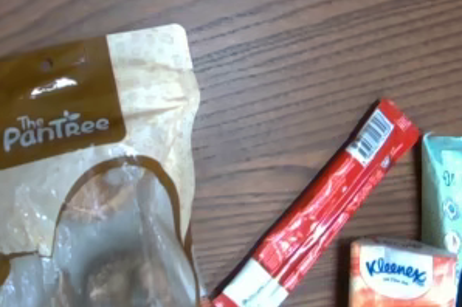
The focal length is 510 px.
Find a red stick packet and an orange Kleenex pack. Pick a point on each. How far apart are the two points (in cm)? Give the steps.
Red stick packet: at (287, 250), depth ≈ 28.6 cm
Orange Kleenex pack: at (405, 287), depth ≈ 26.7 cm
Gap across the image ≈ 6.1 cm
Depth gap = 28.6 - 26.7 = 1.9 cm
Straight-line distance = sqrt(gap across the image^2 + depth gap^2) = sqrt(6.1^2 + 1.9^2) = 6.4 cm
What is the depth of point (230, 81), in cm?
29.8
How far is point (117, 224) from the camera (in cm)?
26.2
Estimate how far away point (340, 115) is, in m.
0.307
